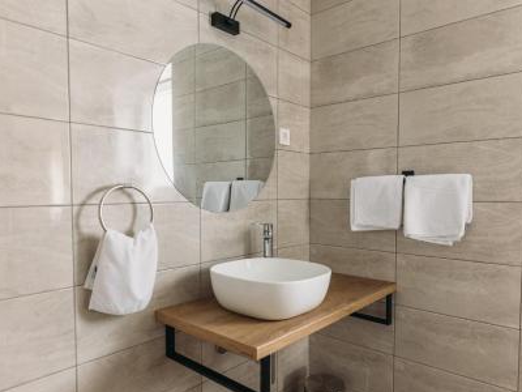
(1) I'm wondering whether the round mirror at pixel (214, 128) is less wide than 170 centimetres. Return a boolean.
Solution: True
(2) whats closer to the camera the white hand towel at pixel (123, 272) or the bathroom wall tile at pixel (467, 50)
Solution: Closer: the white hand towel
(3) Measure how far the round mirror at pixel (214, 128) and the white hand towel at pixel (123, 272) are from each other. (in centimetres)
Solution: Around 75.1 centimetres, point to point.
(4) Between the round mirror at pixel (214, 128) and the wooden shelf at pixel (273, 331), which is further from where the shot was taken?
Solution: I'd go with the round mirror.
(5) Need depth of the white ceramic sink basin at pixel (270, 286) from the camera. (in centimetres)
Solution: That's 141.7 centimetres.
